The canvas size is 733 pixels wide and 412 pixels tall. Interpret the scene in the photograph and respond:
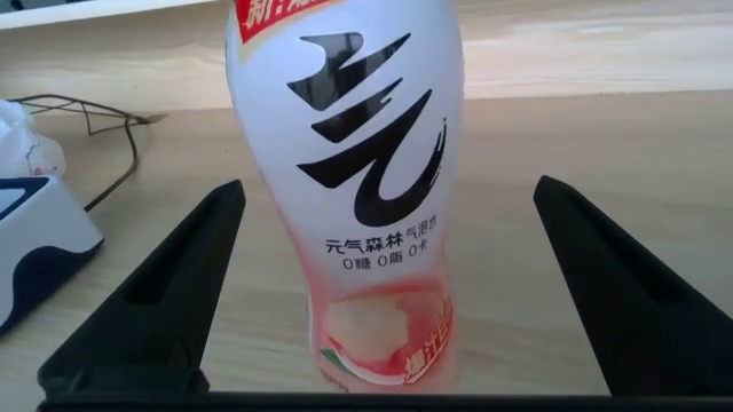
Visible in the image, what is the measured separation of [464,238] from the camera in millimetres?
274

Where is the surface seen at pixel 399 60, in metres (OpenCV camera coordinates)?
(0.007, -0.031, 0.080)

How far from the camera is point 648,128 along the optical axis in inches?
14.53

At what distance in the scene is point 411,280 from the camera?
0.401 ft

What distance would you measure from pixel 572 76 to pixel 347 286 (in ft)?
1.496

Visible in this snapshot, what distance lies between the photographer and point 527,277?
0.236m

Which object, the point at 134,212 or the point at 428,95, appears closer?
the point at 428,95

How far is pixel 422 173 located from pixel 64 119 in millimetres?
858

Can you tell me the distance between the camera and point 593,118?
0.403 meters

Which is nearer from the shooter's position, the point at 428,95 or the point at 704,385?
the point at 704,385

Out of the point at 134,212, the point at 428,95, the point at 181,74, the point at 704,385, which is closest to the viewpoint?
the point at 704,385

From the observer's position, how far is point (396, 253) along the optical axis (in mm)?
112

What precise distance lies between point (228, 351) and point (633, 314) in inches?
8.14

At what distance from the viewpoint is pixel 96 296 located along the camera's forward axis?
0.273 metres

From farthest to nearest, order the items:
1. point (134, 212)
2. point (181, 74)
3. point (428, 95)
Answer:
point (181, 74), point (134, 212), point (428, 95)

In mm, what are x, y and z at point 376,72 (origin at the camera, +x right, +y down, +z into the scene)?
(3, -28, 80)

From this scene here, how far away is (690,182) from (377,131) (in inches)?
12.92

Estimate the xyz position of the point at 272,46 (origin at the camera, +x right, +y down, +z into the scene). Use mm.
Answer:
(-20, -34, 80)

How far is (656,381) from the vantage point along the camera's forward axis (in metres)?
0.071

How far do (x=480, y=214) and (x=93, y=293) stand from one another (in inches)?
11.80

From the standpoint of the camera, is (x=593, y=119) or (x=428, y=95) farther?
(x=593, y=119)

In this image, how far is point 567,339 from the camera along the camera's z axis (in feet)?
0.653

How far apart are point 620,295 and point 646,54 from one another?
46.5cm
